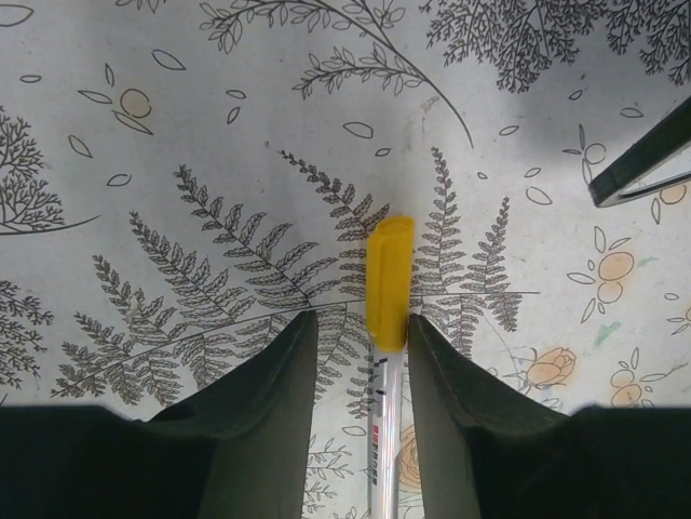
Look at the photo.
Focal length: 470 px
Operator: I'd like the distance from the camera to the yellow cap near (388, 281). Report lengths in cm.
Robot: Roughly 13.8 cm.
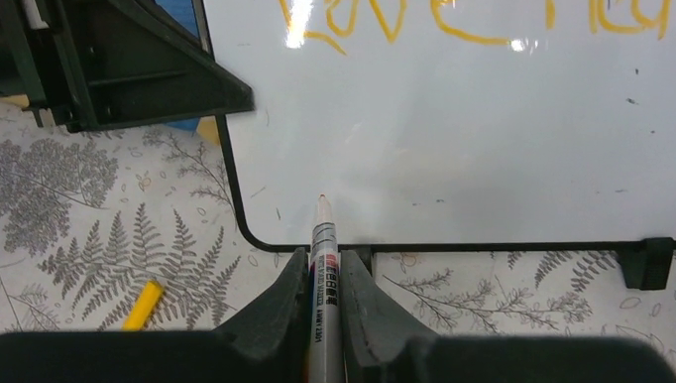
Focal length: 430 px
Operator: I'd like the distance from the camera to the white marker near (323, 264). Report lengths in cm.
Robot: Roughly 13.4 cm.
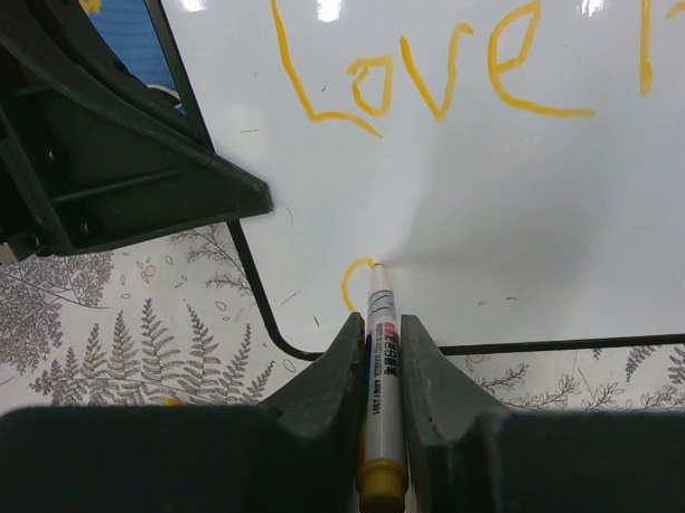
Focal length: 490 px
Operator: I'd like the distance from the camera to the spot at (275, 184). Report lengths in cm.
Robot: Roughly 20.2 cm.
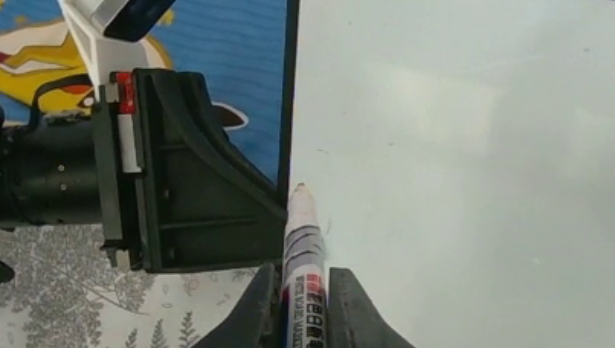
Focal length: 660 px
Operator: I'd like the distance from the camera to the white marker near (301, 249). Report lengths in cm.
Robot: Roughly 15.7 cm.
